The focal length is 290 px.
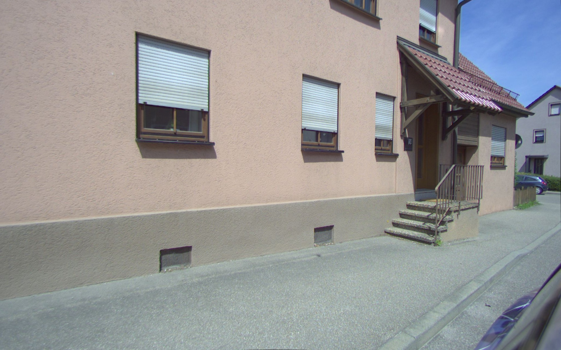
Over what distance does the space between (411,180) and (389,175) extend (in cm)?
77

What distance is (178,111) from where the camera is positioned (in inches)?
146

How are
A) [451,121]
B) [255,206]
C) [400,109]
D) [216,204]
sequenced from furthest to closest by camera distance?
[451,121]
[400,109]
[255,206]
[216,204]

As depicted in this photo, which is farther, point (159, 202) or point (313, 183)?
point (313, 183)

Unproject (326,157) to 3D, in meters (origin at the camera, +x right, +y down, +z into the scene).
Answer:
(0.89, -0.24, 5.19)

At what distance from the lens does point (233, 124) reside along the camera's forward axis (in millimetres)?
4138

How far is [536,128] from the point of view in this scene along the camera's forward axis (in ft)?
95.2

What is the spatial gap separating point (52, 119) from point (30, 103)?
23 centimetres

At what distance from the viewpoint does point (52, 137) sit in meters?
3.00

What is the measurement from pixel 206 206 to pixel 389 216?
4.09 m

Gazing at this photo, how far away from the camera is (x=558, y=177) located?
24140 millimetres

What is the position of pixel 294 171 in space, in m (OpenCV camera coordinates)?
(0.29, -0.01, 4.78)

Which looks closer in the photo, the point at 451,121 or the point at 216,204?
the point at 216,204

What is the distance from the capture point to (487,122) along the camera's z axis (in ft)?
30.2

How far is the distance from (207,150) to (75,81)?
5.28 ft

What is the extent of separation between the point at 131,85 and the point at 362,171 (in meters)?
4.22

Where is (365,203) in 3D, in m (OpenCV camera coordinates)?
(1.75, 0.61, 5.72)

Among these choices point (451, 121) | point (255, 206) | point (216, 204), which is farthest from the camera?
point (451, 121)

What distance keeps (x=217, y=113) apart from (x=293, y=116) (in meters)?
1.32

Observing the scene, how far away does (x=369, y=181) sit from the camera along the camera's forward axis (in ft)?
19.2

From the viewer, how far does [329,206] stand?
17.0 feet

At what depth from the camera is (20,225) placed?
284 cm
